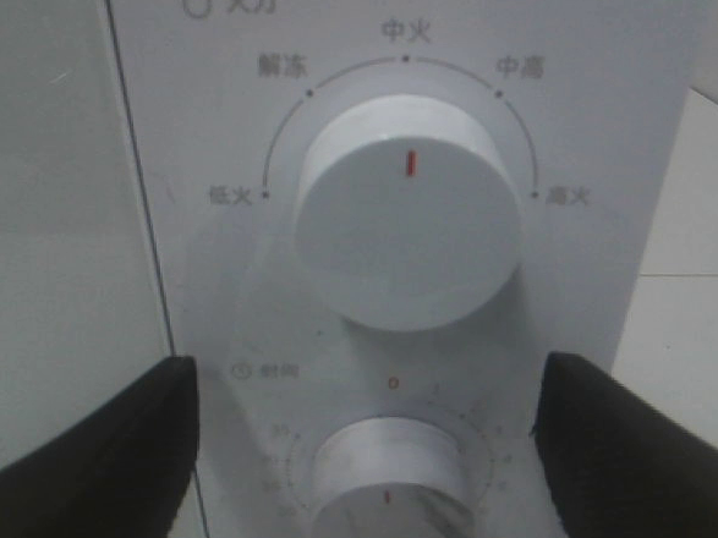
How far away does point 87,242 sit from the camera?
4.63 inches

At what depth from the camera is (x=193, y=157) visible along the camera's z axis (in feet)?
0.353

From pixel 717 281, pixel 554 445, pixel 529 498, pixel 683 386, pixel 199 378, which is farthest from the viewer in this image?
pixel 717 281

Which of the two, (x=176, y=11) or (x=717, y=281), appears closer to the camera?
(x=176, y=11)

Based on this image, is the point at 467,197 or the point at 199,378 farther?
the point at 199,378

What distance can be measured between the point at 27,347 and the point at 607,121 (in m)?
0.123

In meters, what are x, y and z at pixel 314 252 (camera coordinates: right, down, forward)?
(-0.007, -0.003, 0.098)

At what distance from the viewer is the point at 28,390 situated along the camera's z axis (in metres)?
0.138

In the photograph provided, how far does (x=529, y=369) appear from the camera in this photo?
0.433 ft

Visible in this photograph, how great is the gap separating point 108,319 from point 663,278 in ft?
1.375

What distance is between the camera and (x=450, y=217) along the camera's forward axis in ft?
0.309

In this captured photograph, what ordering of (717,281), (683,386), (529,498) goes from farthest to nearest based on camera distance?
(717,281) > (683,386) > (529,498)

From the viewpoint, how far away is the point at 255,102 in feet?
0.334

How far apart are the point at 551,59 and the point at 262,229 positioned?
0.058 m

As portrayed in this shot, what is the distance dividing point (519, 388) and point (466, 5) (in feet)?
0.266

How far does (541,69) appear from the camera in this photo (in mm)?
98

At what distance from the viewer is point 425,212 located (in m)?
0.094

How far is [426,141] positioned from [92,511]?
0.214 ft

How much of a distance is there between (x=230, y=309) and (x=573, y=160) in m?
0.072

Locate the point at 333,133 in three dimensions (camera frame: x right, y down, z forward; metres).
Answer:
(-0.004, -0.022, 0.099)

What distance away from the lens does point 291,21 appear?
0.095 m

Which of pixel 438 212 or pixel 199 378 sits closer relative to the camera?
pixel 438 212

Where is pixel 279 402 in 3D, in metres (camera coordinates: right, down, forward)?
(-0.018, 0.030, 0.138)
